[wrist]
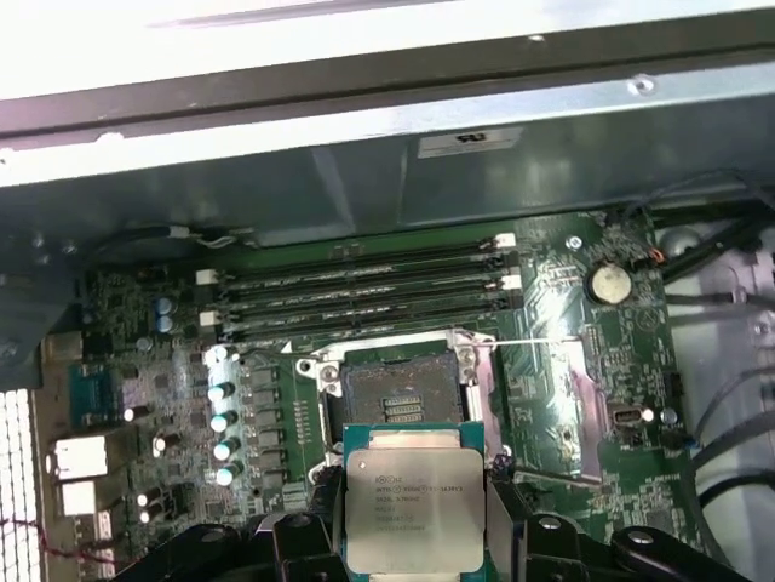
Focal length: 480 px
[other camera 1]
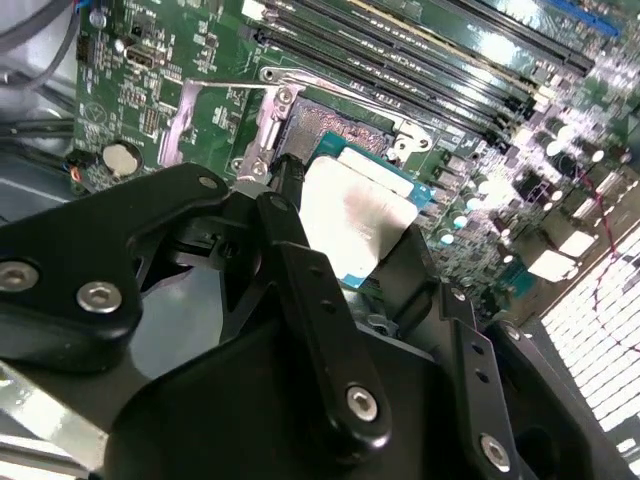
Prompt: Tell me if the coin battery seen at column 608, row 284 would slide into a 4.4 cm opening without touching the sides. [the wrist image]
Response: yep

